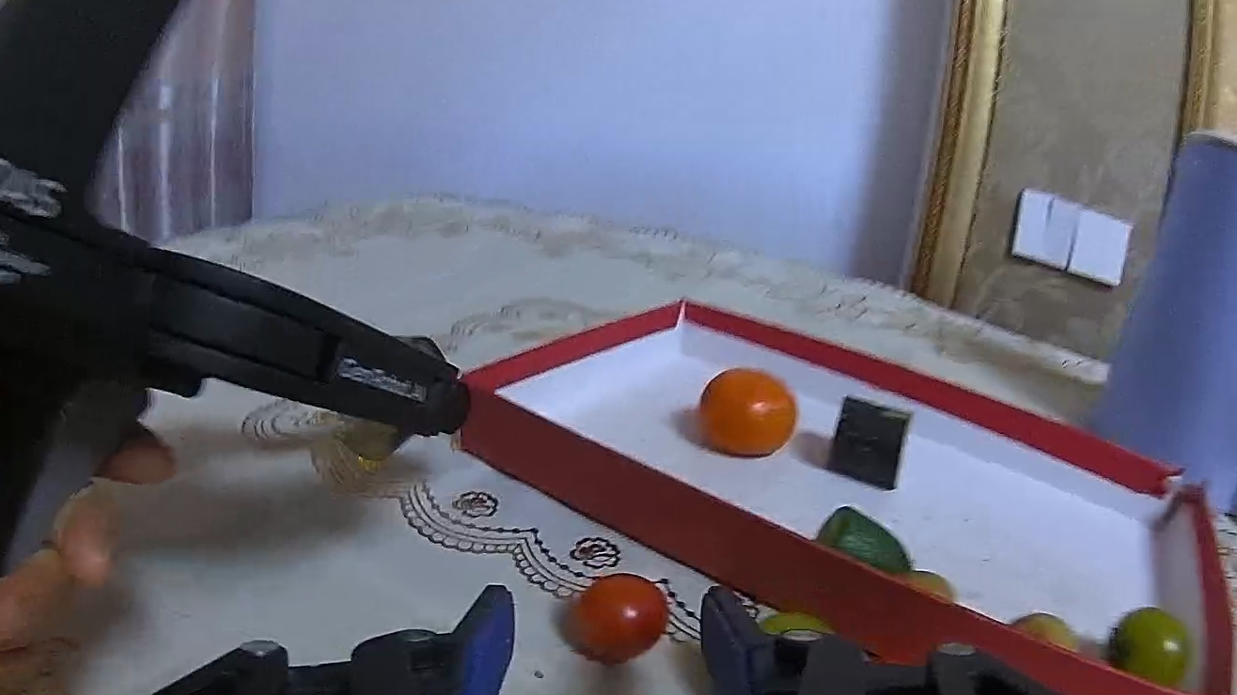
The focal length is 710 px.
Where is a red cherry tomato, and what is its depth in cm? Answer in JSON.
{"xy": [619, 615], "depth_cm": 19.6}
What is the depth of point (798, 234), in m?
0.99
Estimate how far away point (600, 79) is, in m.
0.98
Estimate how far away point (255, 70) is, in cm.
113.9
